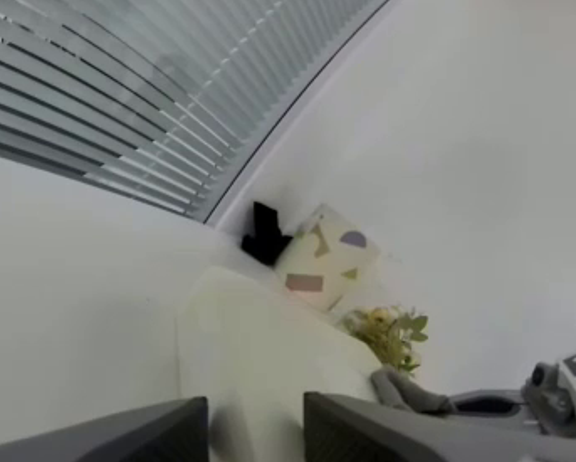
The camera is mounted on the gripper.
Question: Is the point at (469, 362) less than 30 centimetres from the camera?
Answer: No.

Question: What is the distance between the point at (460, 286) and the point at (484, 222), measured point to point?
Answer: 16.4 centimetres.

Question: Where along the depth axis is the point at (39, 138), counting from the camera?
Answer: 23.1 centimetres.

